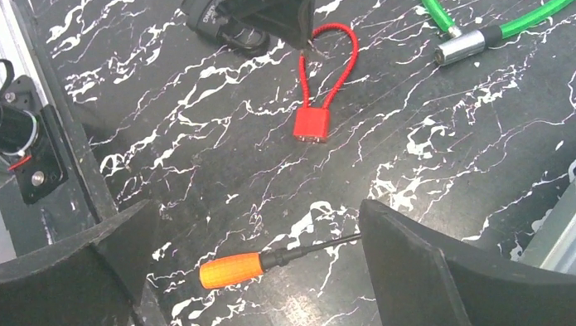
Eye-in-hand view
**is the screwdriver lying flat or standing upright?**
it's lying flat on the surface.

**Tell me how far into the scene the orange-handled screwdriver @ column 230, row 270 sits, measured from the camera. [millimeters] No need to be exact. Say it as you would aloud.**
Three hundred forty-seven millimetres.

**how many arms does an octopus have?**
eight arms

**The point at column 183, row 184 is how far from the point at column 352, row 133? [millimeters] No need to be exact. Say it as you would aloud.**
One hundred ninety-seven millimetres.

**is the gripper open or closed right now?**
it's open

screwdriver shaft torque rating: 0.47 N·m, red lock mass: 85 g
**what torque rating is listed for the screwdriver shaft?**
the screwdriver shaft's torque rating is listed as 0.47 N·m.

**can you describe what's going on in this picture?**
a dark surface with white marble-like veins has a screwdriver with an orange handle lying on it, along with a red lock-like item with a looped cable. there's also part of a green cable with a metal end and a black object near the top. two dark gripper fingers reach in from the bottom corners.

